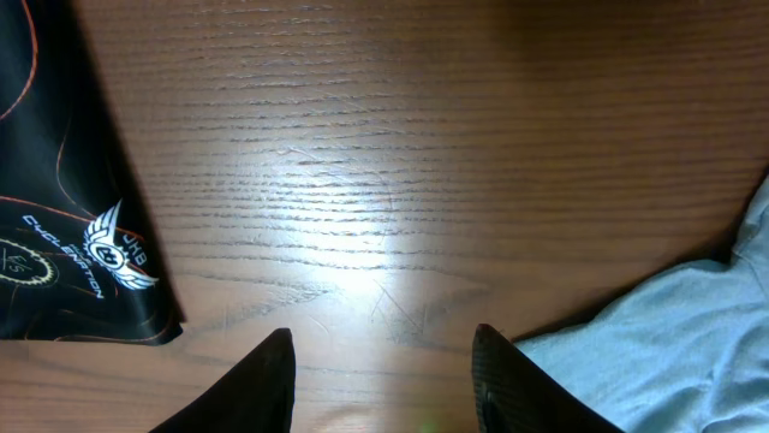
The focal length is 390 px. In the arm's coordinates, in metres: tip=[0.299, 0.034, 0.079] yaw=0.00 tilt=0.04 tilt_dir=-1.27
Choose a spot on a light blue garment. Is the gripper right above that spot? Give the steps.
Light blue garment: at (663, 365)
Going straight down, the gripper lands at: (379, 199)
Offset right in the picture ~ 0.165 m
Offset up in the picture ~ -0.103 m
Picture right, in the arm's axes = (cos(yaw), sin(yaw)) = (cos(0.00), sin(0.00)) = (1.000, 0.000)
Picture up, in the arm's axes = (-sin(yaw), cos(yaw)) = (0.000, 1.000)
Move = offset right * picture right + offset up * picture up = 0.165 * (1.000, 0.000) + (-0.103) * (0.000, 1.000) = (0.165, -0.103) m
Target = tip + move = (0.299, 0.034) + (0.165, -0.103) = (0.464, -0.069) m
Length of the move = sqrt(0.165**2 + (-0.103)**2) = 0.195 m
Lined up (within 0.02 m)? 0.195 >= 0.02, so no
